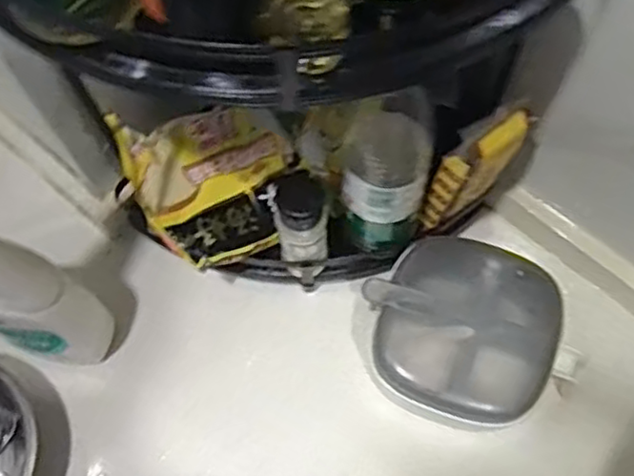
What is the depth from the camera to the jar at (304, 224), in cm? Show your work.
Edge pixels: (306, 171), (306, 291)
Physical size parallel to the image plane ≈ 9.4 cm
Apparent size = 291 − 171 = 120 px
Focal length ≈ 670 px
Depth = focal length × physical size ÷ apparent size = 670 × 9.4 ÷ 120 = 52.5 cm
